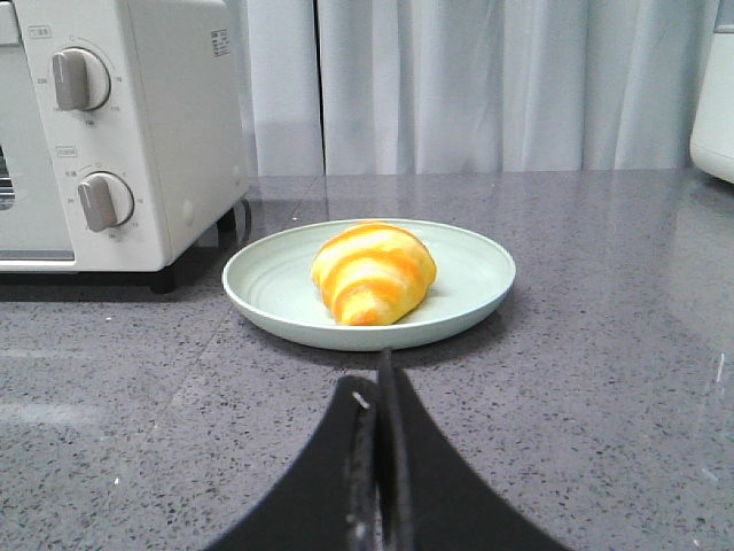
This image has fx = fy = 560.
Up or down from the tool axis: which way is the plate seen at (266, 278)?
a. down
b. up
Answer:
a
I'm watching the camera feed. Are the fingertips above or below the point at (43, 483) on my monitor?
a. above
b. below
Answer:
a
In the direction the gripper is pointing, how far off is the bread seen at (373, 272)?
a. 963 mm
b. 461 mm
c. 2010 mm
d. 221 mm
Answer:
d
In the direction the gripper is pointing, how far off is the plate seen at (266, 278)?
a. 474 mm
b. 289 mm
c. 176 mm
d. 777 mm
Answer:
b
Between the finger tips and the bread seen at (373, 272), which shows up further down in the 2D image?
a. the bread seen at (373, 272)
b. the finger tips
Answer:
b
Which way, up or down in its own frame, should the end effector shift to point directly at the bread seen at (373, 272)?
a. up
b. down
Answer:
b
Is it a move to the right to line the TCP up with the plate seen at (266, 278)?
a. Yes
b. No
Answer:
b
